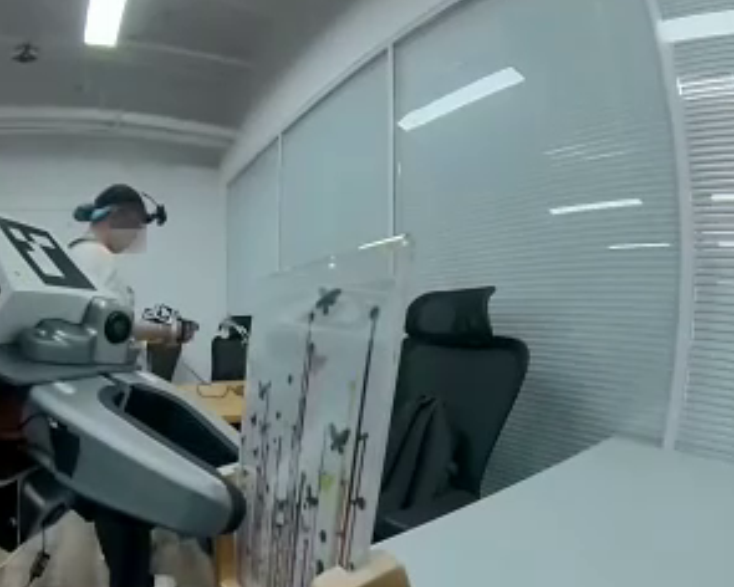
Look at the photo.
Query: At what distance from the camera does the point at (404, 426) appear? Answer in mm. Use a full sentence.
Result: Relative to the camera, the point at (404, 426) sits at a depth of 999 millimetres.
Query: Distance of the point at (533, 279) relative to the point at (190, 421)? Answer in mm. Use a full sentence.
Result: A string stretched from the point at (190, 421) to the point at (533, 279) would measure 1177 millimetres.
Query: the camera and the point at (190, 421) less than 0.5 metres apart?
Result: yes
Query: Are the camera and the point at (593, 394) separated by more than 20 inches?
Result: yes
